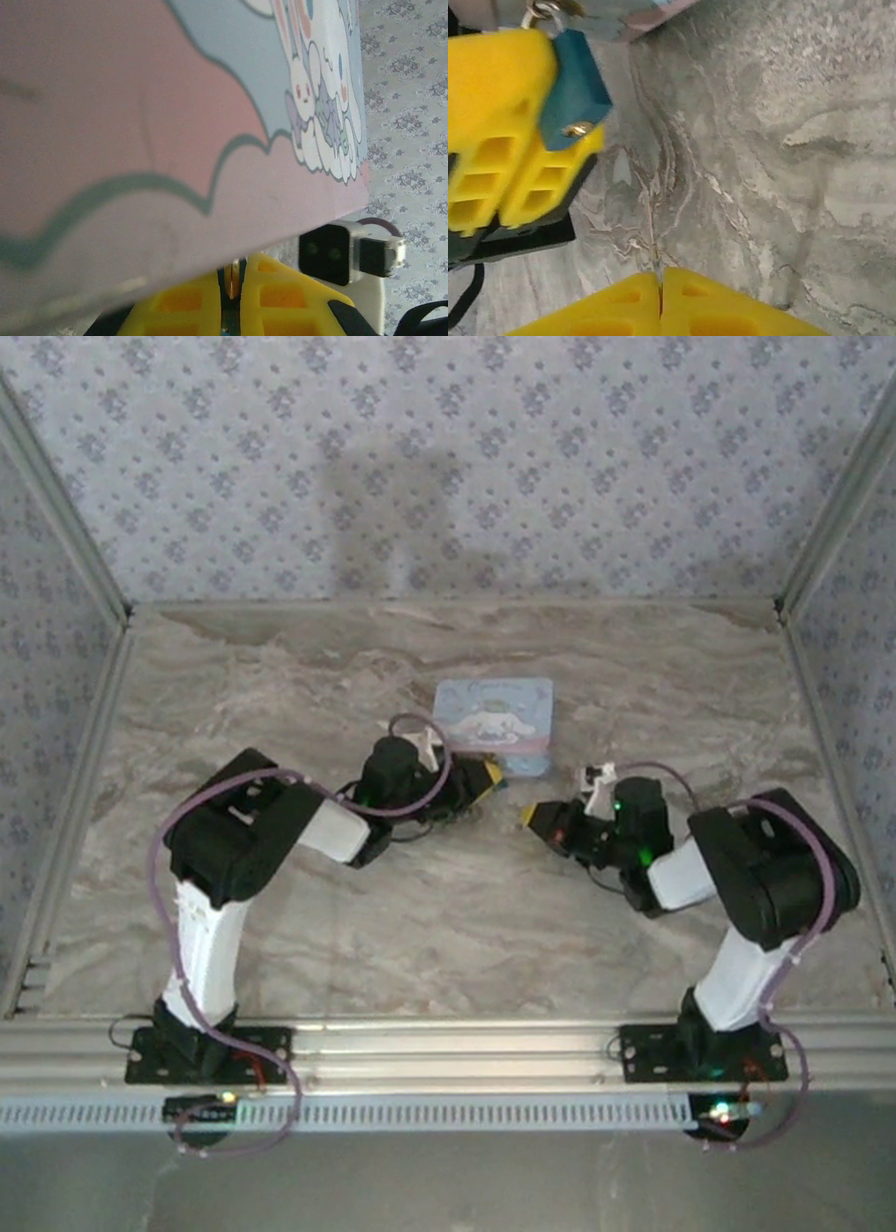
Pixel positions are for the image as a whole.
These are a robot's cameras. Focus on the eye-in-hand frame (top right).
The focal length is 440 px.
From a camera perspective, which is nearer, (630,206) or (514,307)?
(630,206)

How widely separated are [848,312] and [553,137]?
75 millimetres

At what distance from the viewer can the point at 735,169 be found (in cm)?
13.7

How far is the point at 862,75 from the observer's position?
0.10 metres

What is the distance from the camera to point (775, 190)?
0.12 metres

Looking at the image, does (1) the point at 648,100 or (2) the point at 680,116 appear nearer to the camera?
(2) the point at 680,116

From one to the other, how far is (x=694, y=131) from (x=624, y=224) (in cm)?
7.1

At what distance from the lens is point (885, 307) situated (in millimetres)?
91

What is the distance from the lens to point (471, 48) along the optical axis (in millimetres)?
91

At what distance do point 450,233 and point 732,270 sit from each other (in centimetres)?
8.2

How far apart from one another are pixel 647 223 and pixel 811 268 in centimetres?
9.0

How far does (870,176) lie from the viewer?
0.10 meters

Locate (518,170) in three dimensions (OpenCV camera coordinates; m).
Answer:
(-0.040, 0.001, 0.115)

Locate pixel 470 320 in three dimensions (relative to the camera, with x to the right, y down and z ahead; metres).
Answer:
(-0.321, 0.242, 0.710)

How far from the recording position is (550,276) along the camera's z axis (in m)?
0.33

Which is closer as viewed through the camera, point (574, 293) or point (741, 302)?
point (741, 302)

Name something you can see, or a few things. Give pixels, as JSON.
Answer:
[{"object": "small teal padlock", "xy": [574, 87]}]

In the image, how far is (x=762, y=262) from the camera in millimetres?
126
